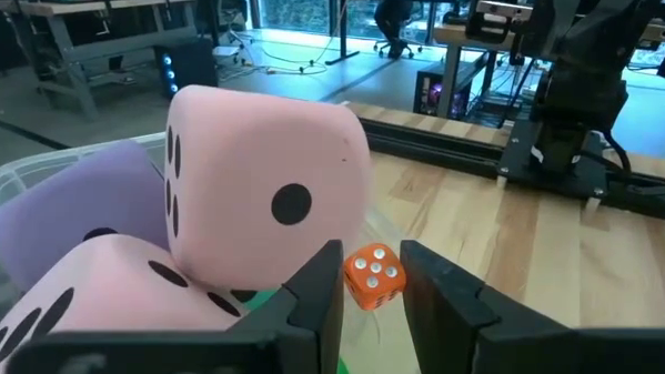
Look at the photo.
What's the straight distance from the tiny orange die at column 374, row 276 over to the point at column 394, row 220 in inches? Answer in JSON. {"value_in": 12.7}
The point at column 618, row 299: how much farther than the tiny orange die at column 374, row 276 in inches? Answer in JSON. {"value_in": 8.2}
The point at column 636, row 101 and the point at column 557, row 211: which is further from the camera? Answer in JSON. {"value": "point at column 636, row 101"}
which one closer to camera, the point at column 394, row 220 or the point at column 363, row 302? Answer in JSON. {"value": "point at column 363, row 302"}
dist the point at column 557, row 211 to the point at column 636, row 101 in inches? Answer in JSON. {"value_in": 139.8}
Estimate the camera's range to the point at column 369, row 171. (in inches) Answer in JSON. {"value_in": 6.3}
